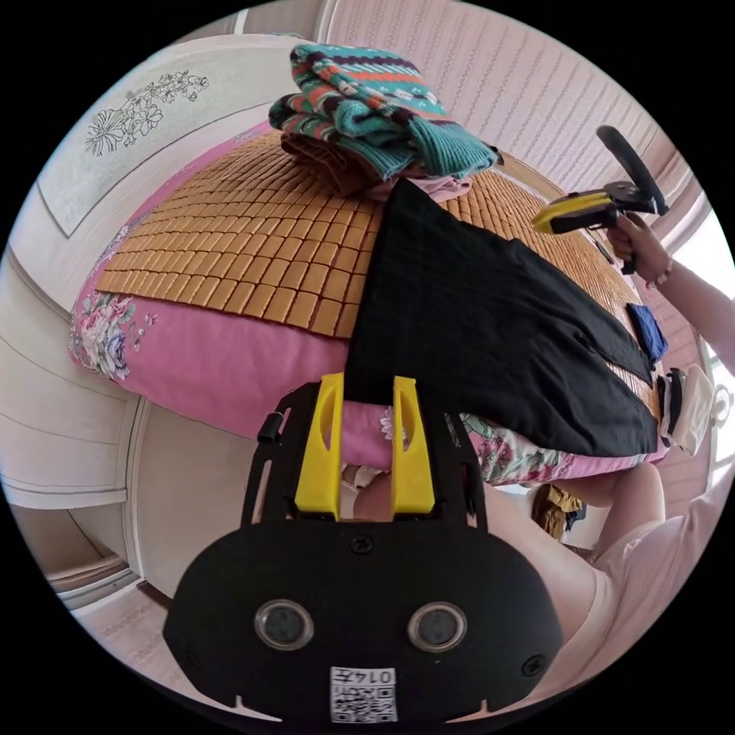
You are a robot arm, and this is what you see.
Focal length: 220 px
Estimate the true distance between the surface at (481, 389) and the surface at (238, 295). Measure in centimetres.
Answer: 31.3 cm
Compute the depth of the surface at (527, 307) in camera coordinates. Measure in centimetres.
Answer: 27.9 cm
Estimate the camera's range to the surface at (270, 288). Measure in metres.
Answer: 0.236 m
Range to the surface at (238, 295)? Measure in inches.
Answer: 9.0 in
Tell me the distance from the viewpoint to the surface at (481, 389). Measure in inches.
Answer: 9.0 in
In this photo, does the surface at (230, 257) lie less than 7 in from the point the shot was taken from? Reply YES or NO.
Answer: NO
